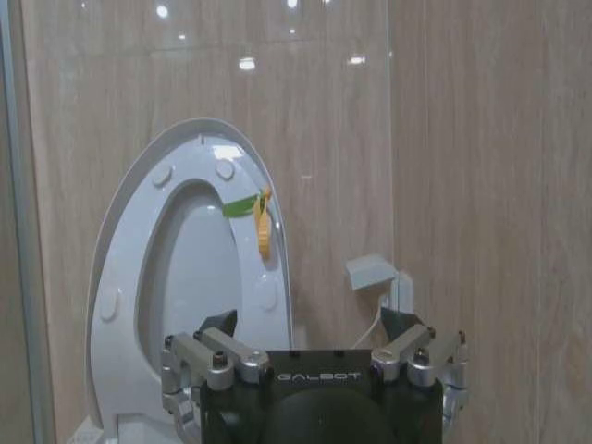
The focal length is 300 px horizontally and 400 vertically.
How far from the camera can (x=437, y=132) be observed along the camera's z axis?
55.8cm

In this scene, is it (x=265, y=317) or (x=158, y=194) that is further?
(x=158, y=194)

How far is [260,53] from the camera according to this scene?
88.3 cm

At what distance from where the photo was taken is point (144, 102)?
90.3 centimetres

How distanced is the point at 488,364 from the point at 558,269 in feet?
0.529

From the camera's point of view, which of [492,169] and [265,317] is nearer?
[492,169]

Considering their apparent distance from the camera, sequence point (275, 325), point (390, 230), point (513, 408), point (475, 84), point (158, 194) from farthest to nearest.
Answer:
point (390, 230) → point (158, 194) → point (275, 325) → point (475, 84) → point (513, 408)

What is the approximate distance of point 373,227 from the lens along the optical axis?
2.890 feet

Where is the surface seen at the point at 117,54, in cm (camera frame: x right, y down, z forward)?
(-54.7, -39.3, 89.8)

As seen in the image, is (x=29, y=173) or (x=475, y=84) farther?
(x=29, y=173)

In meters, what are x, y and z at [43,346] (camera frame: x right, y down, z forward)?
(-0.778, 0.269, 0.905)

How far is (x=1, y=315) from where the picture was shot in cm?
86.6

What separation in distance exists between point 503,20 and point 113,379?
745 mm

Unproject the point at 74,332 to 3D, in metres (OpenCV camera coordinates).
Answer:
(-0.684, 0.238, 0.906)

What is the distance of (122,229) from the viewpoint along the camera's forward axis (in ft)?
2.004

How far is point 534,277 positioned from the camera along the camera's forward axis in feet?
1.071

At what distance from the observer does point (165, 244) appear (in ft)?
2.053

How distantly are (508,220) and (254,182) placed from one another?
417mm

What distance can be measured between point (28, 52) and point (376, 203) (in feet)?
3.631

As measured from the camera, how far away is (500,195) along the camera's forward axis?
37.7 cm

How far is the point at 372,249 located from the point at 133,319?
2.036 feet

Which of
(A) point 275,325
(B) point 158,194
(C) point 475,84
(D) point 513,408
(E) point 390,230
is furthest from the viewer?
(E) point 390,230

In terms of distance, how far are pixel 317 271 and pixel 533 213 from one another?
24.32 inches
